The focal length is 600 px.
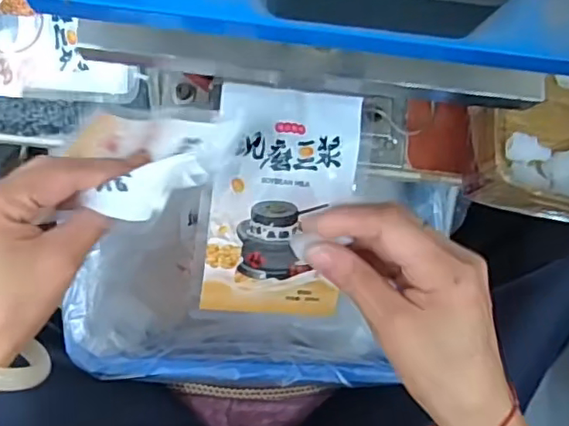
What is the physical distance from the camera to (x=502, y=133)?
0.454m

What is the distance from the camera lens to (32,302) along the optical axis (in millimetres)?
289

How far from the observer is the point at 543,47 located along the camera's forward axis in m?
0.223

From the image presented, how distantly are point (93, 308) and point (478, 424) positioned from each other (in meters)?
0.376

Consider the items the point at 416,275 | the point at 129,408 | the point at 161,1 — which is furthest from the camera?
the point at 129,408

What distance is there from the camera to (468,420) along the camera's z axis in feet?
0.973

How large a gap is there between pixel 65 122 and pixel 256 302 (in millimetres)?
189

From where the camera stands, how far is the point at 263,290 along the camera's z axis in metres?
0.396

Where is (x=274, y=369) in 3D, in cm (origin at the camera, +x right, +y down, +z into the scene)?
(-1.0, 15.0, 56.8)

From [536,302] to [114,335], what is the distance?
1.400 feet

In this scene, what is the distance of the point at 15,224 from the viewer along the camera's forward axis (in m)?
0.284

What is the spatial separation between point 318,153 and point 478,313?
0.492 ft

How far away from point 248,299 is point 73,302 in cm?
23.1

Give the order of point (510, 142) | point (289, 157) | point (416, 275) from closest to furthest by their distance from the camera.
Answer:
1. point (416, 275)
2. point (289, 157)
3. point (510, 142)

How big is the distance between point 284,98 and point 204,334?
14.39 inches

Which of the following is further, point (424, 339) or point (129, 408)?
point (129, 408)

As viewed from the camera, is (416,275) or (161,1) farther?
(416,275)

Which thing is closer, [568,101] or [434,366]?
[434,366]

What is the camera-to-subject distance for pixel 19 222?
285 millimetres

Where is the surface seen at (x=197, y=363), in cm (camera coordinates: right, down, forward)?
(-8.3, 14.3, 56.0)

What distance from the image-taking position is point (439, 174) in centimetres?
47.9

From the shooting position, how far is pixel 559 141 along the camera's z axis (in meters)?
0.464

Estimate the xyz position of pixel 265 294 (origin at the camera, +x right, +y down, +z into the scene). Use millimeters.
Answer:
(-13, 55, 397)
